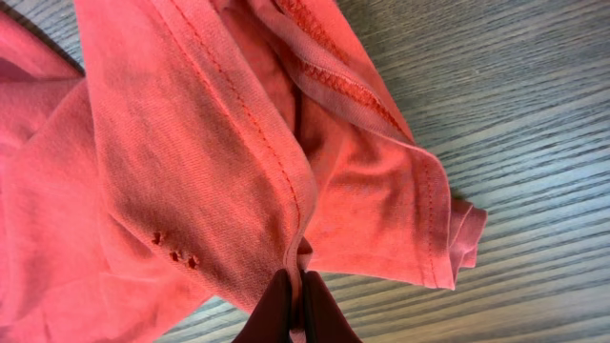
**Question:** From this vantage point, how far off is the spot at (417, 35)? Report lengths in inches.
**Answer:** about 5.1 inches

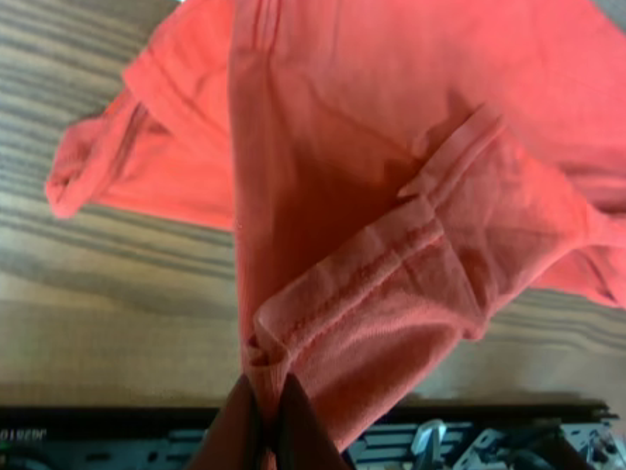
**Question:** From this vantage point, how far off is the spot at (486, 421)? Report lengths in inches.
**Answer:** about 17.7 inches

